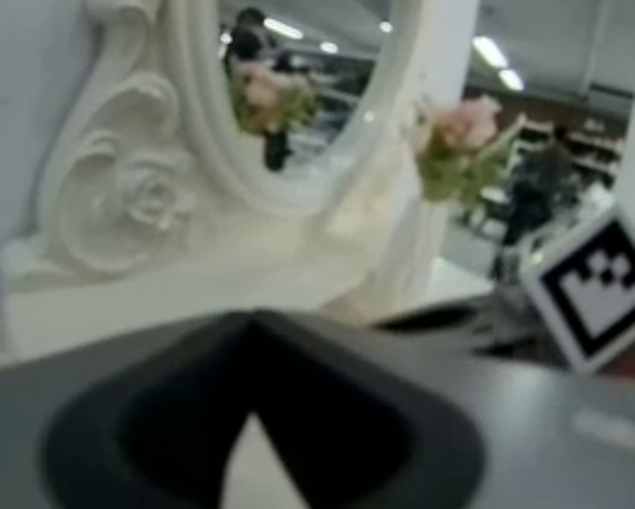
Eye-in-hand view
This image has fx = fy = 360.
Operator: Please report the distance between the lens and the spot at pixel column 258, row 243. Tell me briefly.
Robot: About 48.1 centimetres.
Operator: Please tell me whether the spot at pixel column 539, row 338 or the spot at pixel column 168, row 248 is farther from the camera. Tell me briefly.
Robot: The spot at pixel column 168, row 248, by depth.
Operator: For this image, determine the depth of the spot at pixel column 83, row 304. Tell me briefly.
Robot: Looks like 28.7 centimetres.
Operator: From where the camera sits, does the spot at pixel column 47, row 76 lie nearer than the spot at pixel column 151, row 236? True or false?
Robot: true
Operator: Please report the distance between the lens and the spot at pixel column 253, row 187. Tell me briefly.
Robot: Its depth is about 39.9 centimetres.
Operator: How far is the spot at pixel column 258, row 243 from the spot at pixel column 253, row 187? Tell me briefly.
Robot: Looks like 10.1 centimetres.
